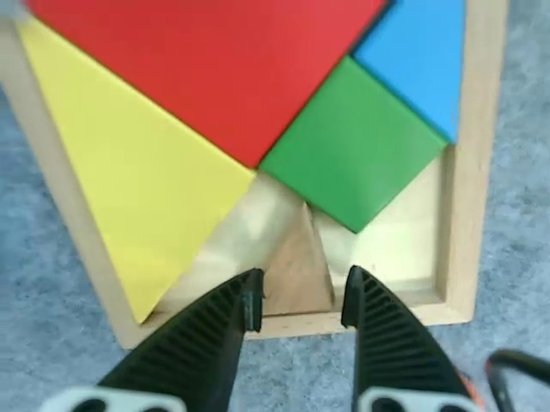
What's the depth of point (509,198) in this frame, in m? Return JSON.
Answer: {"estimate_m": 0.115}
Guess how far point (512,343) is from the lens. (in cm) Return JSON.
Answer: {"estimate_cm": 14.2}
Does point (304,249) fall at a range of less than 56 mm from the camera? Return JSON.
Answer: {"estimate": false}
